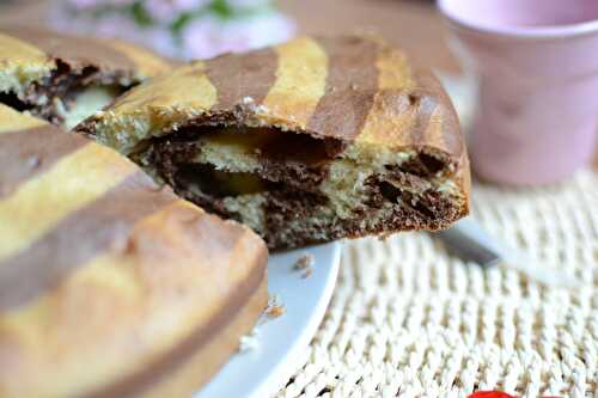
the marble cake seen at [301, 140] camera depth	11.9 in
